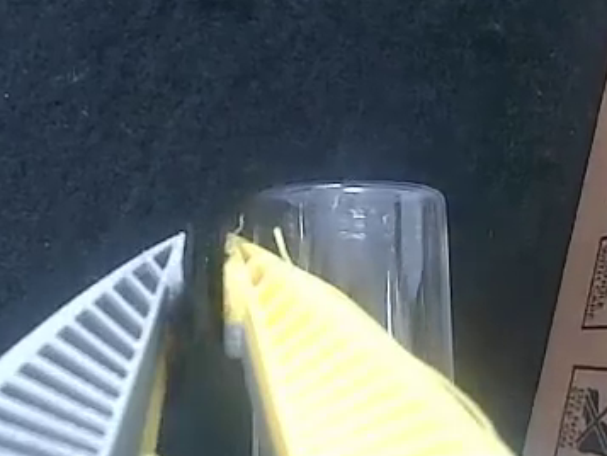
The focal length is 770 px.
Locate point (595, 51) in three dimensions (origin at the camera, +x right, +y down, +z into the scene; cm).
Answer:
(8.6, -5.2, 22.5)

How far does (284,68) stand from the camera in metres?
0.207

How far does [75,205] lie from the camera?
0.191 m

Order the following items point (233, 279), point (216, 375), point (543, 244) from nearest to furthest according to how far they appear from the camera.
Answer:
point (233, 279), point (216, 375), point (543, 244)

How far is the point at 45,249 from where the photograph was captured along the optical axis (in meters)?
0.188

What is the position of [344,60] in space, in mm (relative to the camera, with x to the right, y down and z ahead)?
(11, -46, 211)

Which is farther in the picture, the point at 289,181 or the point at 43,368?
the point at 289,181

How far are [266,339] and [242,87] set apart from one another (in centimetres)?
10.3

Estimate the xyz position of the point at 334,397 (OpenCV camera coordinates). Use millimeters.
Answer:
(4, 22, 102)

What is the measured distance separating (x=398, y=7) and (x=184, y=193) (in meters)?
0.082

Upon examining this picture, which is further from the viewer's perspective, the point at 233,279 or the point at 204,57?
the point at 204,57

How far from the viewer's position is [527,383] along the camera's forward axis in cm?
20.6

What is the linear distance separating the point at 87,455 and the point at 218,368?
0.296ft

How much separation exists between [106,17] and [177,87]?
0.027 m

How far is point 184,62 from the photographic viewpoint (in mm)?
203

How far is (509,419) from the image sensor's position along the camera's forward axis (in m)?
0.203

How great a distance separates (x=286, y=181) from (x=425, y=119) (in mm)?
43

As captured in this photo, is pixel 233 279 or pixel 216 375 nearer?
pixel 233 279

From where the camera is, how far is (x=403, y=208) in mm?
169

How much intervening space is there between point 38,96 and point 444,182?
109 mm

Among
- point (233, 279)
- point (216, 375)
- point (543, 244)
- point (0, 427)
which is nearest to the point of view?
point (0, 427)

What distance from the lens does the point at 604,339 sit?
0.598 ft

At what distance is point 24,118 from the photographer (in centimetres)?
19.3
